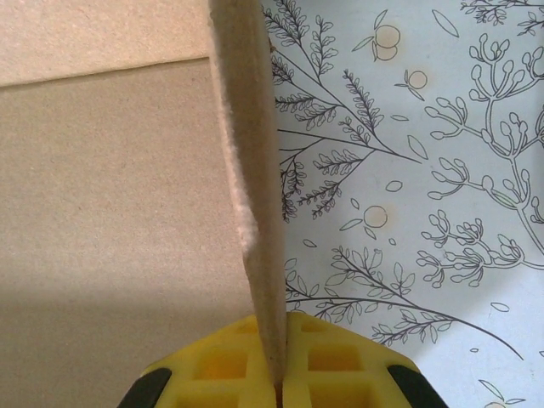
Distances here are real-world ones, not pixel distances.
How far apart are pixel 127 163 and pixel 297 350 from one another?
0.084 m

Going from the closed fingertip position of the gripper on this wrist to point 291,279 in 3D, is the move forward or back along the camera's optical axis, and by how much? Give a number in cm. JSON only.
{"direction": "forward", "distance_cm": 4.2}

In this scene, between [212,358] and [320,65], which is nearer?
[212,358]

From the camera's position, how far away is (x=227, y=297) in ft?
0.372

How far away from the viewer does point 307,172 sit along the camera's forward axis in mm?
132

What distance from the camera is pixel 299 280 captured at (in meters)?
0.134

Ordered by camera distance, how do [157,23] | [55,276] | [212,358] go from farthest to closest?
[55,276] → [157,23] → [212,358]

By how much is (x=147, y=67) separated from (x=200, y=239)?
0.060 m

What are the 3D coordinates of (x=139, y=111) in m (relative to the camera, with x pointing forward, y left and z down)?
(0.111, 0.045, -0.031)

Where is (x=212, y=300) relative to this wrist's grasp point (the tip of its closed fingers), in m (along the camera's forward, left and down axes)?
(0.021, 0.022, -0.002)

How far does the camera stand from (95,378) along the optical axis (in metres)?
0.125

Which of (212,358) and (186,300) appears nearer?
(212,358)

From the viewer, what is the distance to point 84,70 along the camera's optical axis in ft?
0.375

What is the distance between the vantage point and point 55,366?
0.421 ft

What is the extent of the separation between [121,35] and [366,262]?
0.388 feet

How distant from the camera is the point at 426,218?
128 millimetres

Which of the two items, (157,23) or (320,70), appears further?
(320,70)

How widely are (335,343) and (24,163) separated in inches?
4.93

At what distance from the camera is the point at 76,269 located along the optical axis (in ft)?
0.402

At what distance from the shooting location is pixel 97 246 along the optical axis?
4.72 inches

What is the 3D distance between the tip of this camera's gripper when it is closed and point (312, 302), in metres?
0.044

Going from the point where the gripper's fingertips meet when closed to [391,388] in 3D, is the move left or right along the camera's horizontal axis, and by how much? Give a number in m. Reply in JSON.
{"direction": "right", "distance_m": 0.019}

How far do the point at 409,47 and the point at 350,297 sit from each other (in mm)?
100

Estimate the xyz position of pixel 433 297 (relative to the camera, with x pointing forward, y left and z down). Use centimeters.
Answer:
(12.9, -6.3, 3.7)

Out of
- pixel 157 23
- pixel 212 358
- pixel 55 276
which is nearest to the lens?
pixel 212 358

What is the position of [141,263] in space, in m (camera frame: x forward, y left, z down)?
(0.117, 0.047, 0.021)

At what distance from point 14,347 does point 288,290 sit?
0.112 meters
